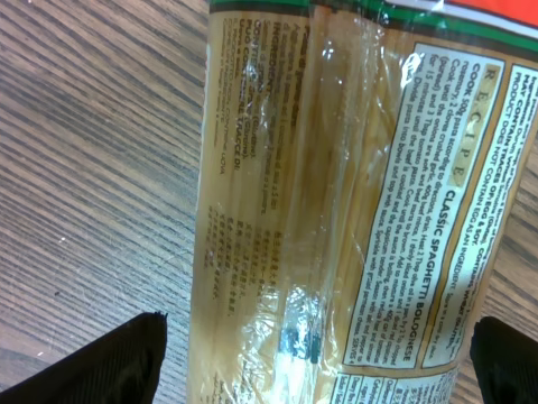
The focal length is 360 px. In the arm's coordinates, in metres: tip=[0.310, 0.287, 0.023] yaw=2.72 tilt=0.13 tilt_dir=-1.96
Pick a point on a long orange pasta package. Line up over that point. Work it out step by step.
Long orange pasta package: pixel (374, 100)
Where the gripper would land: (319, 334)
Error right in the image ≈ 0.010 m
Error up in the image ≈ 0.058 m
Image right, in the arm's axes = (cos(yaw), sin(yaw)) = (cos(2.72), sin(2.72)) = (-0.912, 0.409)
Image up, in the arm's axes = (-sin(yaw), cos(yaw)) = (-0.409, -0.912)
Move = error right × image right + error up × image up = 0.010 × (-0.912, 0.409) + 0.058 × (-0.409, -0.912) = (-0.033, -0.049) m
Goal = tip + move = (0.310, 0.287) + (-0.033, -0.049) = (0.277, 0.238) m
Length of the move = √((-0.033)² + (-0.049)²) = 0.059 m
Lined up to begin with (within 0.02 m)? 0.059 ≥ 0.02, so no
